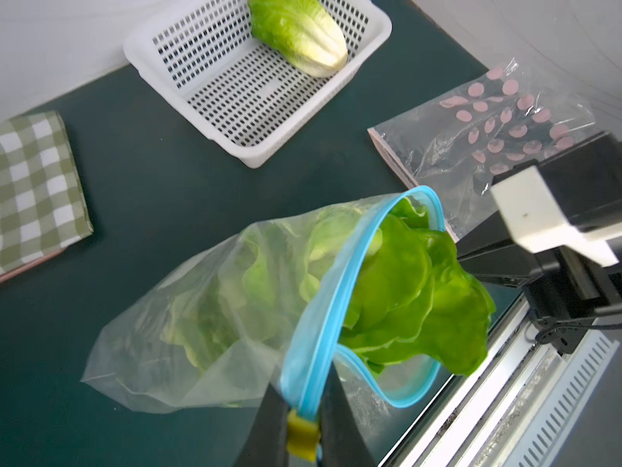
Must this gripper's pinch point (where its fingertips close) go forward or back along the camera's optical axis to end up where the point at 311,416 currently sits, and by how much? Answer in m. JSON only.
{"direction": "back", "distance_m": 0.026}

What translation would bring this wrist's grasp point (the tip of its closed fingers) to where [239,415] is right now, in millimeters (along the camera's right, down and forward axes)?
(-87, 164, 234)

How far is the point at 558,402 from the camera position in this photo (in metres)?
0.379

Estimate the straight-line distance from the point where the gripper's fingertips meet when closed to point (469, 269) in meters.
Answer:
0.157

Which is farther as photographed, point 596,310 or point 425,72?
point 425,72

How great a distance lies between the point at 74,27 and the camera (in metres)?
0.385

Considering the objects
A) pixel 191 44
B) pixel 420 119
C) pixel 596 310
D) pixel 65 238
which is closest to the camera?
pixel 596 310

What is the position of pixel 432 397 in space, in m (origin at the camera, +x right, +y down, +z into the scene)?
(0.163, 0.207, 0.366)

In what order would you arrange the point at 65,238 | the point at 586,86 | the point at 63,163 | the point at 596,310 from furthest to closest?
the point at 586,86, the point at 63,163, the point at 65,238, the point at 596,310

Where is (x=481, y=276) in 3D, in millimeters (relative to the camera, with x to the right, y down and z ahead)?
(130, 31, 206)

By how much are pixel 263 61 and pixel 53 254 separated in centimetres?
45.0

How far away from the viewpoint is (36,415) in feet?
1.007

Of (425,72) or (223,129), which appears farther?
(425,72)

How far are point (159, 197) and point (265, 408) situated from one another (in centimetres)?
40.9

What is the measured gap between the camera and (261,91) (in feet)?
1.543

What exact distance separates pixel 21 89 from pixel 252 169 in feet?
1.239

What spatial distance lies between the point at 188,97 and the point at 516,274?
509 mm

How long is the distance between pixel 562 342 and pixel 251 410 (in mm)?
452

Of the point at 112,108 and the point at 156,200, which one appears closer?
the point at 156,200

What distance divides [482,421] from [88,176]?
0.659 metres

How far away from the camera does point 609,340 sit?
0.413 m

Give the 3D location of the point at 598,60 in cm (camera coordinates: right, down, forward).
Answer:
(52.1, -29.3, 48.1)

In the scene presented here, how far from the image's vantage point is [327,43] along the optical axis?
17.00 inches

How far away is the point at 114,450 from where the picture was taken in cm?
30.7

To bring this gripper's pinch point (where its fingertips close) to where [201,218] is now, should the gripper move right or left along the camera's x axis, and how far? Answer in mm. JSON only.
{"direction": "left", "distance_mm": 166}

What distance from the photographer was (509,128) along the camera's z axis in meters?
0.486

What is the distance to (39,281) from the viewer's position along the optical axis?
346mm
